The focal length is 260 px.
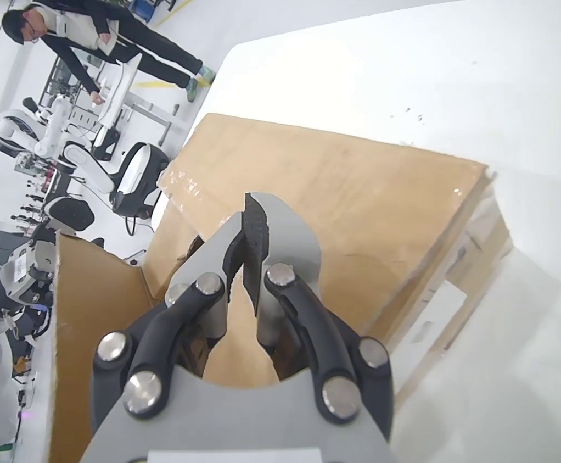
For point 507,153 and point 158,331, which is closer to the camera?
point 158,331

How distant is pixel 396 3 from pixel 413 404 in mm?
1478

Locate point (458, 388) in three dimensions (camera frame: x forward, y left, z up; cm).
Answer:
(23.0, -14.7, -13.0)

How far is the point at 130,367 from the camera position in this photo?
0.211 ft

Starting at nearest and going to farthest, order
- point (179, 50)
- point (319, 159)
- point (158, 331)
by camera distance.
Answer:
point (158, 331)
point (319, 159)
point (179, 50)

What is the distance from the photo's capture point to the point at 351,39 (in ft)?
1.291

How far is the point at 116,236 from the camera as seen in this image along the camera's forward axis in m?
2.665

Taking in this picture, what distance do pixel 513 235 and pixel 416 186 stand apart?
16.6 cm

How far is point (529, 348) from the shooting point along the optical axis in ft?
0.675

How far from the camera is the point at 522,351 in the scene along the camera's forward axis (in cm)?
20.8

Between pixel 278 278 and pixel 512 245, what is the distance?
9.04 inches

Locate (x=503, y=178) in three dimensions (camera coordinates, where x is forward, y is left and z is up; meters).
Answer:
(0.238, -0.195, 0.046)

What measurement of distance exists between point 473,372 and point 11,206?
251.39 inches

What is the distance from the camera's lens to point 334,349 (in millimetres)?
69

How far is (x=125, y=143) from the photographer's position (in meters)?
3.145

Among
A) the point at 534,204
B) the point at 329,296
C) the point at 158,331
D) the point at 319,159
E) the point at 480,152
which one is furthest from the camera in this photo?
the point at 480,152

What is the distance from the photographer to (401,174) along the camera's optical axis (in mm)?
131

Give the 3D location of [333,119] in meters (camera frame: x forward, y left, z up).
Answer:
(0.386, -0.077, 0.164)

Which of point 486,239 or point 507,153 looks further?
point 507,153

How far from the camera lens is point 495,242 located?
0.568 feet

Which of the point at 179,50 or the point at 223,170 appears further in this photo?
the point at 179,50

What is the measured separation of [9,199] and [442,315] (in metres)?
6.368

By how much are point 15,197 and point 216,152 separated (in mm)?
6136
